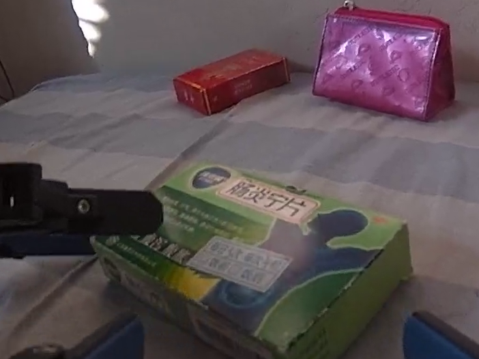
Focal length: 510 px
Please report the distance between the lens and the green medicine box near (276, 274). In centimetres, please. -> About 18.5 centimetres from the camera.
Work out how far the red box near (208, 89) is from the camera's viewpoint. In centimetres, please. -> I'd estimate 40.0 centimetres.
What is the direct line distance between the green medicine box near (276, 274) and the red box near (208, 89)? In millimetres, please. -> approx 252 millimetres
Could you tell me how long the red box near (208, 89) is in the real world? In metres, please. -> 0.101 metres, roughly.
